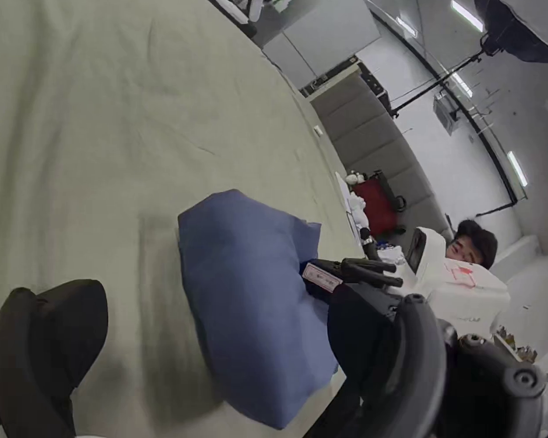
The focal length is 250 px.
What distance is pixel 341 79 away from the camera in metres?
1.282

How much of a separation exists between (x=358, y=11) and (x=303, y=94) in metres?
1.614

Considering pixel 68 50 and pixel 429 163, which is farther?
pixel 429 163

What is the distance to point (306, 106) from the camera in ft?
3.780

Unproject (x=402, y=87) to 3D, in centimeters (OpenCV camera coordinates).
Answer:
(385.3, -344.5, 592.3)

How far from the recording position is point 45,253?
91 millimetres

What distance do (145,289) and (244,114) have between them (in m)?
0.352

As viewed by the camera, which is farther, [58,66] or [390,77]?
[390,77]

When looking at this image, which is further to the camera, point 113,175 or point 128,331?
point 113,175

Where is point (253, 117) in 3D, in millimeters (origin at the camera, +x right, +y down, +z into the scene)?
(-34, -189, 441)

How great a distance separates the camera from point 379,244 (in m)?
1.067

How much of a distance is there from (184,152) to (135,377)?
20.0 centimetres

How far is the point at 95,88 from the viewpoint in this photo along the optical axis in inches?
5.90

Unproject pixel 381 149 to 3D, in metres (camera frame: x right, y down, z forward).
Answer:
(0.541, -0.316, 1.147)

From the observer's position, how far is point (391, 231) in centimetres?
106.0

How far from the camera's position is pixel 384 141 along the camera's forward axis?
114.0cm

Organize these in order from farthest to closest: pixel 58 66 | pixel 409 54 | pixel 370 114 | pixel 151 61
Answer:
pixel 409 54 → pixel 370 114 → pixel 151 61 → pixel 58 66

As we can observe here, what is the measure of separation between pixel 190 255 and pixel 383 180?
1.032 m

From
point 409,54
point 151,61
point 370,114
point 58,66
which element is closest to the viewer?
point 58,66

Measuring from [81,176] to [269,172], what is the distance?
302mm

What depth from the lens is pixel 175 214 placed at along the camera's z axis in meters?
0.190

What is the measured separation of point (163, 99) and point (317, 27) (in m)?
3.404

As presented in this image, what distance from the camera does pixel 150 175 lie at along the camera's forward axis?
0.592 feet
